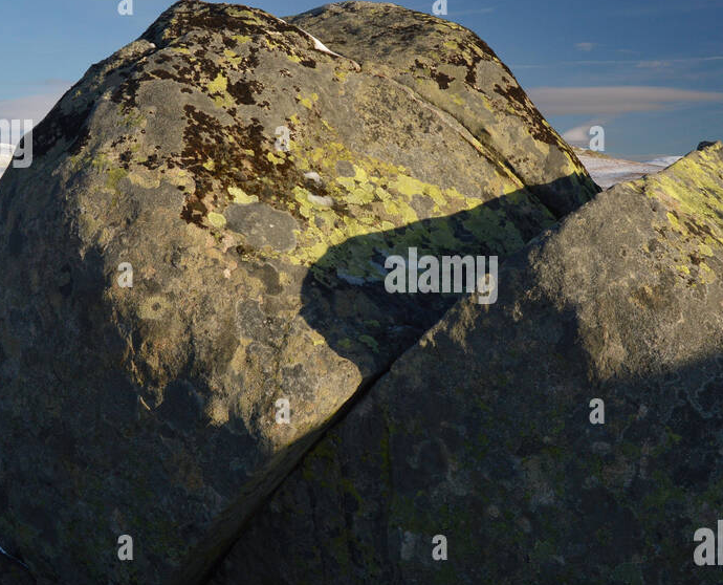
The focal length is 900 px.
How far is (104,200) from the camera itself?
5.58m

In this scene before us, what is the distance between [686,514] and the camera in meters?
4.72

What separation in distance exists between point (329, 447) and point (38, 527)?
2079 millimetres

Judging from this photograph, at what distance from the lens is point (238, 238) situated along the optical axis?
17.9 ft

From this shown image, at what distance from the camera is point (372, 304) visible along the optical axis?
5575mm

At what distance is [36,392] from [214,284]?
1.39 meters

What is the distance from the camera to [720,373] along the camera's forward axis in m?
4.79

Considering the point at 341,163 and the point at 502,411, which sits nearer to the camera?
the point at 502,411

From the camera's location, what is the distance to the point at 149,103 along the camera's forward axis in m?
5.93

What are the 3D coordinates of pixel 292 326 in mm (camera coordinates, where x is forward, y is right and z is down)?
(5235, -389, 197)

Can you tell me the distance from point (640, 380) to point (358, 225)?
2.10m

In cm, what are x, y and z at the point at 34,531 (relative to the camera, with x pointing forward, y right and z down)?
(599, -211, 155)

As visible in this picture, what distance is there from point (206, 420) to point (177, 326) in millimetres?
566

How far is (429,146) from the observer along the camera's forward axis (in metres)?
6.51

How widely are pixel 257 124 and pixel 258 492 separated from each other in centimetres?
239

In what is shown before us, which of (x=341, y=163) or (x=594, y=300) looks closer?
(x=594, y=300)

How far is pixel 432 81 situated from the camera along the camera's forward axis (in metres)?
7.14

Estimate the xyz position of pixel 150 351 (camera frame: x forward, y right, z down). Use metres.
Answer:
(5.25, -1.19, 0.34)

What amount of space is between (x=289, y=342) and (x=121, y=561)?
1741 millimetres

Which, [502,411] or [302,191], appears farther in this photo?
[302,191]

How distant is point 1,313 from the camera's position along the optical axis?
19.3 ft
